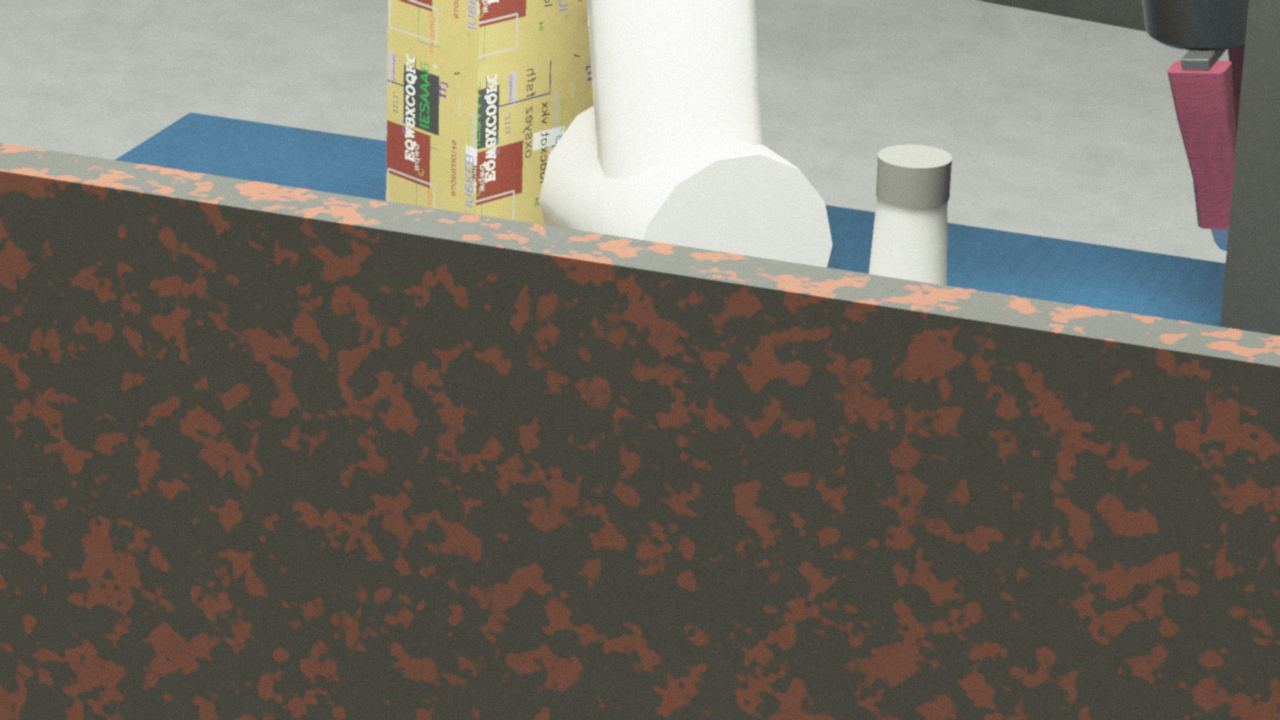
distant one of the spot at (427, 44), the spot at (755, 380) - the spot at (427, 44)
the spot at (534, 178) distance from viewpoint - 194 cm
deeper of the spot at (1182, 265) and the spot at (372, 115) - the spot at (372, 115)
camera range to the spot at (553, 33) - 192 cm
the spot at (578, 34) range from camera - 193 cm
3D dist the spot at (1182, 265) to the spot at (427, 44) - 51 cm
